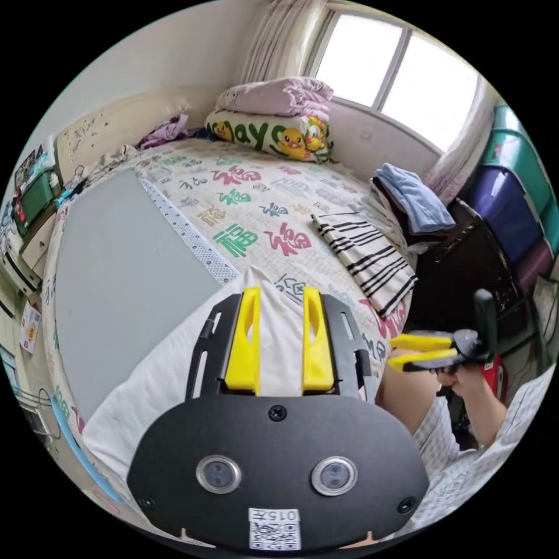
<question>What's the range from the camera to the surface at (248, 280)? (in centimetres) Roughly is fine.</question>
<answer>The surface at (248, 280) appears at a camera distance of 30 cm.</answer>
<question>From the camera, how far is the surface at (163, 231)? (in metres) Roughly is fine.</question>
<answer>Looking through the camera, the surface at (163, 231) is about 0.34 m away.</answer>
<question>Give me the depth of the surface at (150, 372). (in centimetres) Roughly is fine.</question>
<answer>Seen from the camera, the surface at (150, 372) lies at a depth of 16 cm.</answer>
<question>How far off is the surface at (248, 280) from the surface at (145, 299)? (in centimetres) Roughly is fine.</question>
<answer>Going straight from the surface at (145, 299) to the surface at (248, 280) covers 21 cm.</answer>
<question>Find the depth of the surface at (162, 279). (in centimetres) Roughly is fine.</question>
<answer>Along the camera's viewing axis, the surface at (162, 279) is 28 cm out.</answer>
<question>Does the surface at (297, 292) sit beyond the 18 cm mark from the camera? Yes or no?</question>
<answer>Yes.</answer>
